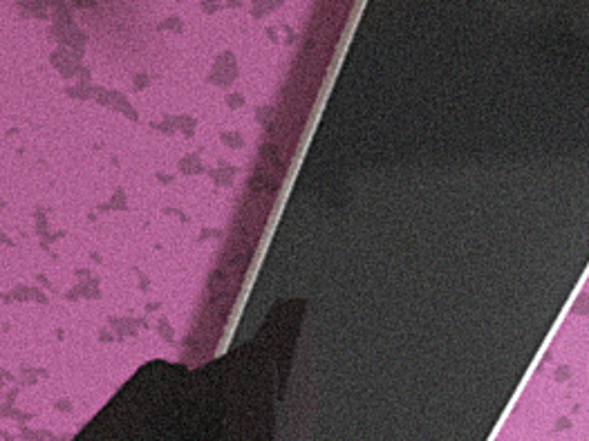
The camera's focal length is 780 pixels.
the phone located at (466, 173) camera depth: 0.171 meters
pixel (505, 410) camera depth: 0.201 meters
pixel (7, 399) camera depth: 0.227 meters
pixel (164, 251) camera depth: 0.200 meters
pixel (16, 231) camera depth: 0.202 meters
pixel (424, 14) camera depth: 0.156 meters
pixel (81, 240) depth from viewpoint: 0.201 meters
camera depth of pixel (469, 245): 0.180 meters
